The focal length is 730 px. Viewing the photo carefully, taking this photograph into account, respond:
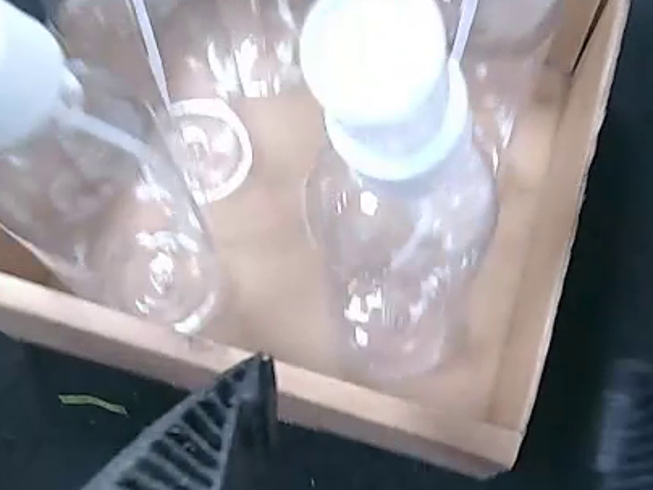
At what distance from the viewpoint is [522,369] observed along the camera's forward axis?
0.619 feet

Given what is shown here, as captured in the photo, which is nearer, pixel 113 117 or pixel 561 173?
pixel 113 117

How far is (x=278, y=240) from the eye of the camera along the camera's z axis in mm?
245

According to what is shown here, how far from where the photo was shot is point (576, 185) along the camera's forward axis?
0.198 m

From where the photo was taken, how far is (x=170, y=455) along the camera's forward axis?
101 millimetres

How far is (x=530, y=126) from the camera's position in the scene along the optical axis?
0.250 metres

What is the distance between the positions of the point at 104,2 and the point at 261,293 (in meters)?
0.099

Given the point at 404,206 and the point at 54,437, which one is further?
the point at 54,437

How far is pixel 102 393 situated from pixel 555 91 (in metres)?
0.181

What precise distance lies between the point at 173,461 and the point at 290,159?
0.167m

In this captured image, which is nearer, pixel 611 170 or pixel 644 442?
pixel 644 442

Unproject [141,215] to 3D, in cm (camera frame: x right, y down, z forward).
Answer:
(-4.2, -0.7, 16.9)

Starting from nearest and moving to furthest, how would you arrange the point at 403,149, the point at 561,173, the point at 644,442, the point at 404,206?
1. the point at 644,442
2. the point at 403,149
3. the point at 404,206
4. the point at 561,173

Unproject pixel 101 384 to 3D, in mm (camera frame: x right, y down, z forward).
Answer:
(-70, 44, 231)

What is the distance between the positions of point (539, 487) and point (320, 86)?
0.152 m

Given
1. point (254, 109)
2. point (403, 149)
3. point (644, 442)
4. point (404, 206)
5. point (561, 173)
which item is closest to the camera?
point (644, 442)

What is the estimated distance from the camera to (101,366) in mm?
233

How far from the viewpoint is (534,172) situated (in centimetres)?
24.5

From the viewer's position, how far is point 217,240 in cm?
24.7

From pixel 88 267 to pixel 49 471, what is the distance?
8.2 centimetres

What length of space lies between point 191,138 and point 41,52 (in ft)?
0.417

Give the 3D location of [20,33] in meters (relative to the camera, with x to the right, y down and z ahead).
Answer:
(-0.050, -0.034, 0.124)

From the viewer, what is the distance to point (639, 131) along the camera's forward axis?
0.830 feet
